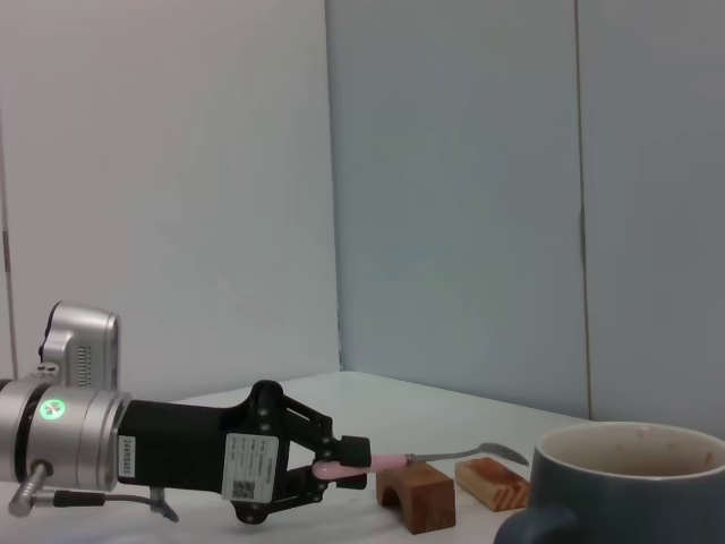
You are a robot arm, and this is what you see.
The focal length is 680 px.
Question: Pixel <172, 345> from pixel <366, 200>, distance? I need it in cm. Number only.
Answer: 30.5

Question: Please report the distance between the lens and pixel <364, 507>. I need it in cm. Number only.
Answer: 46.4

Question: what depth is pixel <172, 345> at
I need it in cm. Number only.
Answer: 83.0

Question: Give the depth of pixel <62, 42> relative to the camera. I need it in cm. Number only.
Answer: 76.0

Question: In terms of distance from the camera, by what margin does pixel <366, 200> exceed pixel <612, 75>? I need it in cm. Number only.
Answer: 27.9

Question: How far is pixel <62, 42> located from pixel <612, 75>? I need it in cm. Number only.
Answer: 57.7

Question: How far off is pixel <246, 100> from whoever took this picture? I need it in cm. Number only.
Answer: 87.9

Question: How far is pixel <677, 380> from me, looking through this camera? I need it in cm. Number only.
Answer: 59.6

